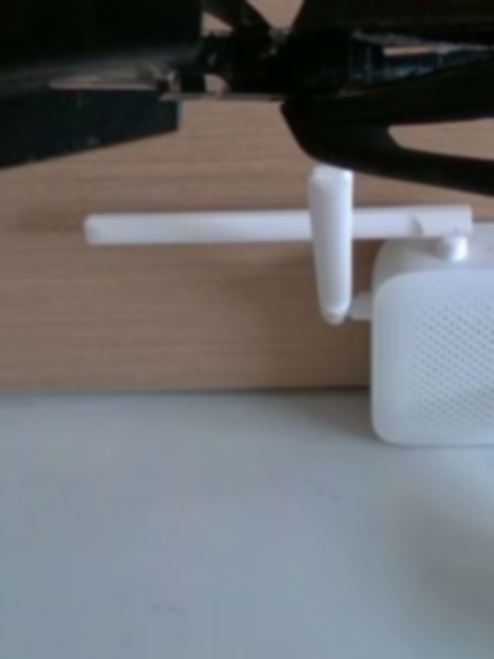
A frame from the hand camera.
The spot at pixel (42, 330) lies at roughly 49.9 cm from the camera.
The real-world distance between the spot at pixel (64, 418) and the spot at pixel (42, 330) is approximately 5.9 cm.
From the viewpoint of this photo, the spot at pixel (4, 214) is 44.2 cm away.
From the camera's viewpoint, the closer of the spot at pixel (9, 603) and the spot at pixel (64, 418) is the spot at pixel (9, 603).
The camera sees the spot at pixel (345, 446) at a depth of 49.7 cm.
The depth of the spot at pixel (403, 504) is 46.8 cm.
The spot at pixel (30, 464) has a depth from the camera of 51.5 cm.
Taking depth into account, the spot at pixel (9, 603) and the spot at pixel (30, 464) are 7.7 cm apart.
